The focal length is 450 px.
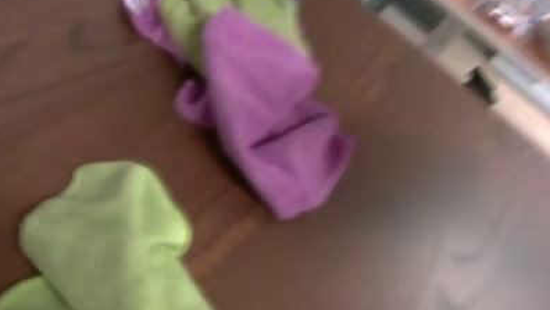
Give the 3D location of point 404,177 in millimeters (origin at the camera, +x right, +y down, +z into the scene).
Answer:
(157, 28, 575)

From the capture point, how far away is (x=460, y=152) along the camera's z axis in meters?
0.68

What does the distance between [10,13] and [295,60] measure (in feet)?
0.94

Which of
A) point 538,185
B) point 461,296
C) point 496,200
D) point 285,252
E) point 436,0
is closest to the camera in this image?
point 285,252

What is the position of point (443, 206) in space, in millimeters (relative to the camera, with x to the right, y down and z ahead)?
(204, 64, 576)

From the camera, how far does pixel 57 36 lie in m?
0.44

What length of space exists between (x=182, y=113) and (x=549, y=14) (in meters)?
1.12

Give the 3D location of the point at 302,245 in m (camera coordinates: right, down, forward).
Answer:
(0.024, 0.085, 0.425)

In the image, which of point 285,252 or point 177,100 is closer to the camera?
point 285,252

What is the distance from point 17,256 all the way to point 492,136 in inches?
27.84

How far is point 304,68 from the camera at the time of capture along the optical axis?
1.560 feet

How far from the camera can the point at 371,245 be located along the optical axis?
0.47 metres

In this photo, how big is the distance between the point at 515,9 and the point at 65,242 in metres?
1.19

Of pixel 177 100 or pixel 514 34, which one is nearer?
pixel 177 100

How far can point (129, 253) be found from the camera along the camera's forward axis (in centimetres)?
27.0

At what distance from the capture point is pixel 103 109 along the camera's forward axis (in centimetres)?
40.9

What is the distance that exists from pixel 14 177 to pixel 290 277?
24.3 centimetres

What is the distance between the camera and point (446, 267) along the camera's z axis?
506 mm

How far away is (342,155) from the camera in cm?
50.1

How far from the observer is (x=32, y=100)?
0.38 m

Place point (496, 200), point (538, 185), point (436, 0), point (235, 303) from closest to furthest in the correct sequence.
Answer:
point (235, 303), point (496, 200), point (538, 185), point (436, 0)

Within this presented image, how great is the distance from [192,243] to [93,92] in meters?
0.17
